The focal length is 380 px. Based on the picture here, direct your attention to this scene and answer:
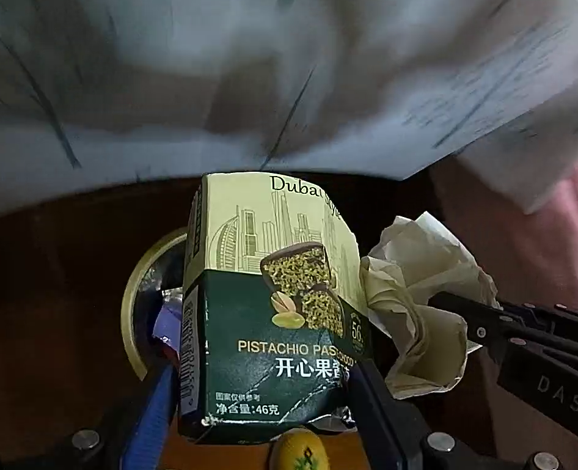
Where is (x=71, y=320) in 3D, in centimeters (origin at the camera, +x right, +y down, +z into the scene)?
(-37.3, 14.2, 56.1)

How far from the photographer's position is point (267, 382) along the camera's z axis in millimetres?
100

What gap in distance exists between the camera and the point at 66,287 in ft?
1.88

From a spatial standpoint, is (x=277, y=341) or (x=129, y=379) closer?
(x=277, y=341)

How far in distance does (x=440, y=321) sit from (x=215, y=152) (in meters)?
0.14

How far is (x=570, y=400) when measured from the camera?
3.06 inches

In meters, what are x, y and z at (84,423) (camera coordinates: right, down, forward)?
(-0.349, 0.319, 0.517)

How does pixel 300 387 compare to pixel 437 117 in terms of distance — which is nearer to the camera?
pixel 300 387

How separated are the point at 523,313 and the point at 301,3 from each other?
162mm

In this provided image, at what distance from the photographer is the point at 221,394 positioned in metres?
0.09

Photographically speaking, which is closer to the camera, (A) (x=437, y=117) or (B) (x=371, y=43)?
(B) (x=371, y=43)

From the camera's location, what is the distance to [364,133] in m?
0.21

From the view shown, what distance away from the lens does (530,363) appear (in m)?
0.09

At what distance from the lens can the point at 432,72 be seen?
16.4cm

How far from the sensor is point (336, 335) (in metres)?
0.12

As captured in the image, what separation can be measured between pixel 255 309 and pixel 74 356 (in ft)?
1.94

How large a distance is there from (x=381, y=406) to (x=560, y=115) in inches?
11.21
